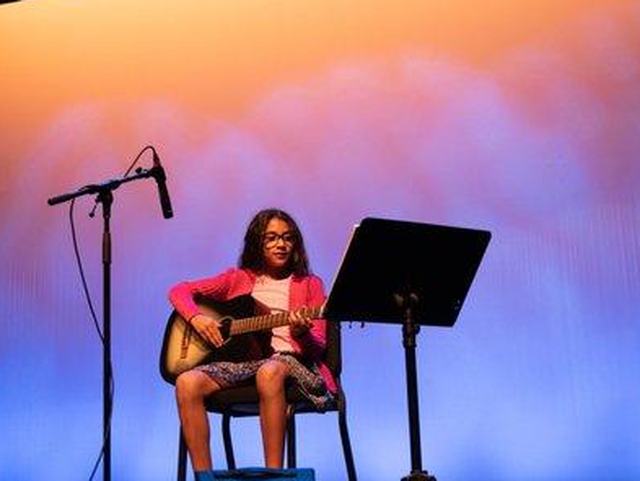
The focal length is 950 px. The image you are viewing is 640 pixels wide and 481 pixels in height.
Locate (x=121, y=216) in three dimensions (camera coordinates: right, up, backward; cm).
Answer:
(-89, 11, -420)

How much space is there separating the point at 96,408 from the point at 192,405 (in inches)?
43.3

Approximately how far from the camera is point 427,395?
3.72 metres

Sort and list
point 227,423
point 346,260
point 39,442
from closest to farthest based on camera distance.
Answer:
point 346,260, point 227,423, point 39,442

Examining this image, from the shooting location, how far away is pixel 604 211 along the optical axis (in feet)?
11.9

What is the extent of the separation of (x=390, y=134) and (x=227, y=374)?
4.27ft

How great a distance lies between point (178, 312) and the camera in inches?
129

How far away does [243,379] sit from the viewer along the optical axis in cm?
317

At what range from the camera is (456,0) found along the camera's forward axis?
12.9 ft

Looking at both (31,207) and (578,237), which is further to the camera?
(31,207)

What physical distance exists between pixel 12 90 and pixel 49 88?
0.20 meters

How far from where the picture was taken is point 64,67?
174 inches

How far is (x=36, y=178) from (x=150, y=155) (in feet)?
1.90

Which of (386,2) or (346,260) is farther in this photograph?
(386,2)

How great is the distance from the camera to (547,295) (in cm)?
362

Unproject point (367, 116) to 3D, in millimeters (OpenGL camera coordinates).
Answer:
(194, 511, -3954)

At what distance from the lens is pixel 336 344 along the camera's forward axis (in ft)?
10.4

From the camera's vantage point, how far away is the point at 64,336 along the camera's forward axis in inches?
164

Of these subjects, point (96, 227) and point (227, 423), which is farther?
point (96, 227)

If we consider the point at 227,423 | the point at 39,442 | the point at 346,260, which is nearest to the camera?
the point at 346,260

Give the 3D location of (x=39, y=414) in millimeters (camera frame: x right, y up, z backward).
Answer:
(-1231, -766, -4112)

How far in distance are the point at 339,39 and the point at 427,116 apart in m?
0.52

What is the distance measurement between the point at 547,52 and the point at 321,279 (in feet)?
4.18
